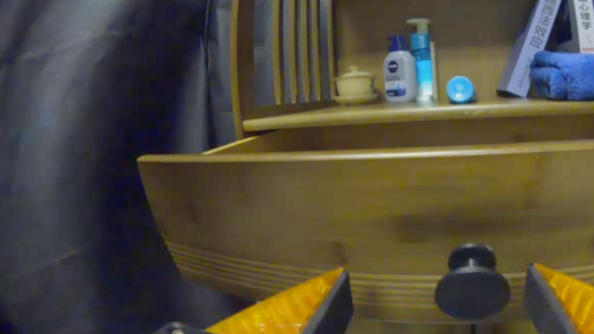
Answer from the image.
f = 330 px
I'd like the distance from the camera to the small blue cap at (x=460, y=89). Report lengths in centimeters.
33.0 cm
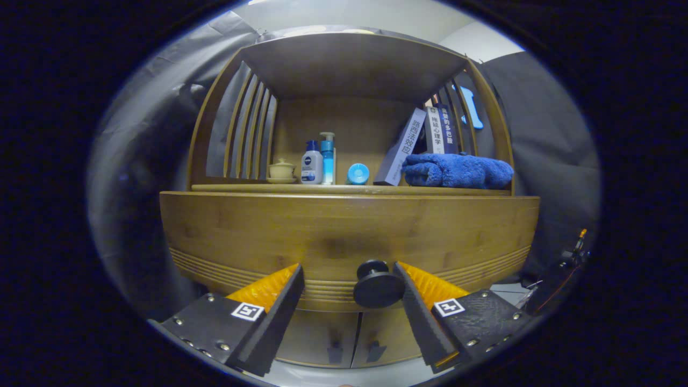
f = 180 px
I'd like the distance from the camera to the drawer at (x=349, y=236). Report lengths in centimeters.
15.0 cm
